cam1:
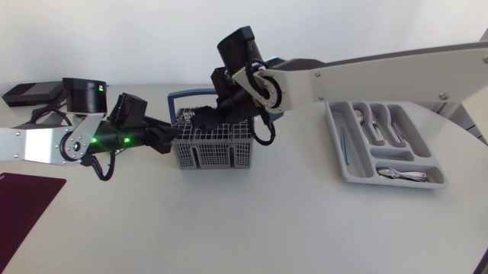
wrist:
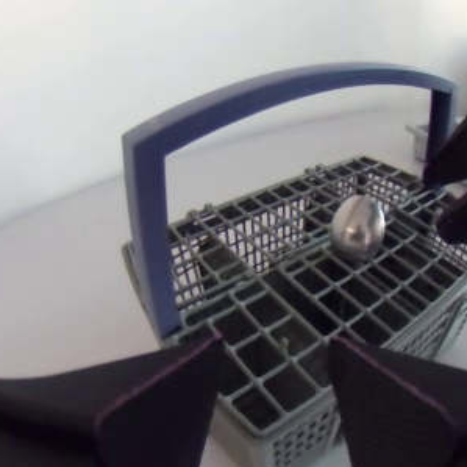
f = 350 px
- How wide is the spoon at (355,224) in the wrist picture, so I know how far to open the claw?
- 29mm
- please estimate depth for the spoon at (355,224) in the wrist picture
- 181mm
